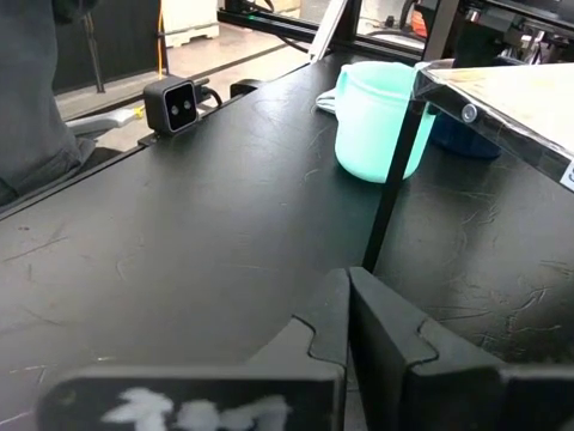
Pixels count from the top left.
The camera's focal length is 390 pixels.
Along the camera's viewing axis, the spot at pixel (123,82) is 248.1 cm out.
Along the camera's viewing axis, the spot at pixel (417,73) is 18.0 cm out.
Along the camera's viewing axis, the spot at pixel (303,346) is 6.2 cm out.
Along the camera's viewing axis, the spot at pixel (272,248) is 28.9 cm out.
